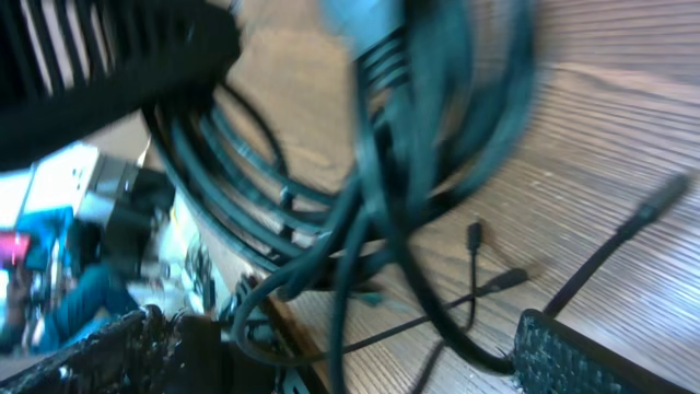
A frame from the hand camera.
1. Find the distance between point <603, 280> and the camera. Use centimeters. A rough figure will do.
22 cm
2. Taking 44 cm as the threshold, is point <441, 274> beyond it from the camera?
no
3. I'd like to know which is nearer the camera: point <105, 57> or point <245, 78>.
point <105, 57>
